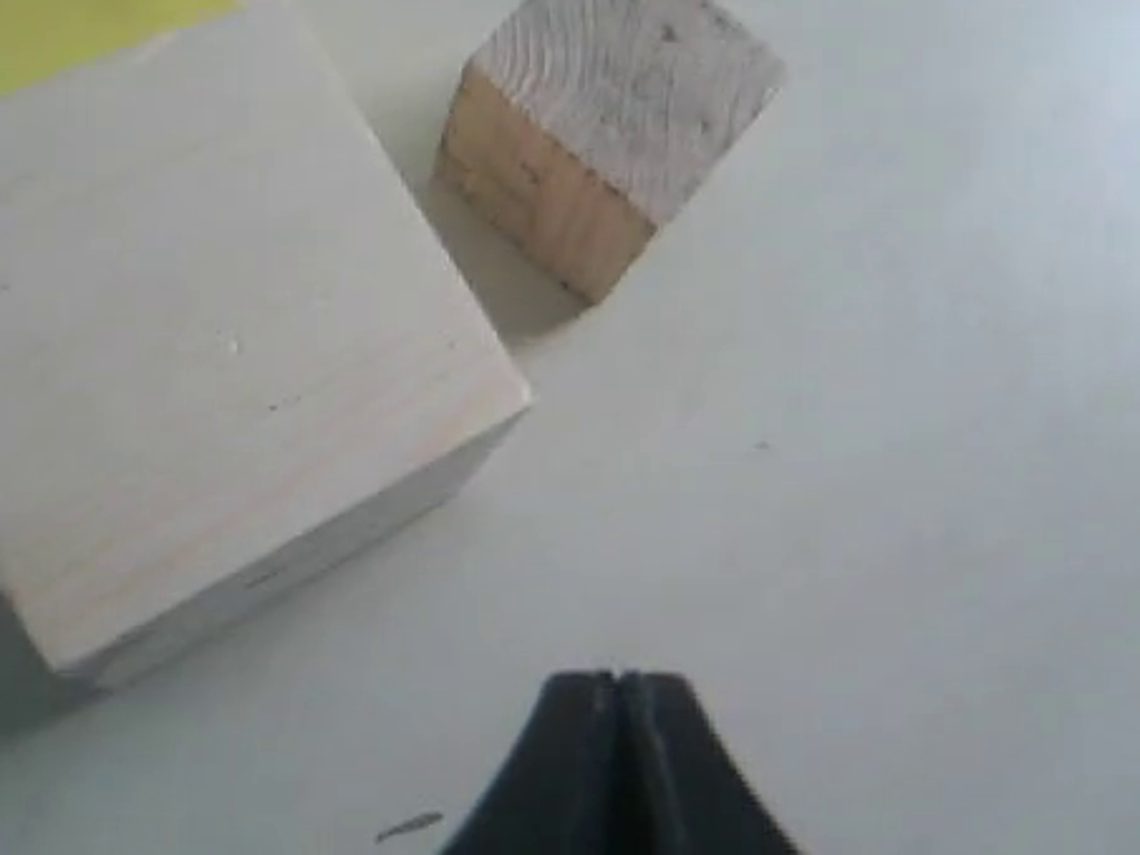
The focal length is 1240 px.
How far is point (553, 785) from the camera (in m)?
0.09
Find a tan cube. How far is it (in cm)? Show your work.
Pixel: (606, 99)
Edges: (506, 24), (691, 191)
Span in the image = √((691 − 506)² + (191 − 24)²) = 249 px
Real span ≈ 4.8 cm
Distance = focal length × real span / span in the image = 1240 × 4.8 / 249 = 23.9 cm
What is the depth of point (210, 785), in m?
0.24
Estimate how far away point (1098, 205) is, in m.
0.33
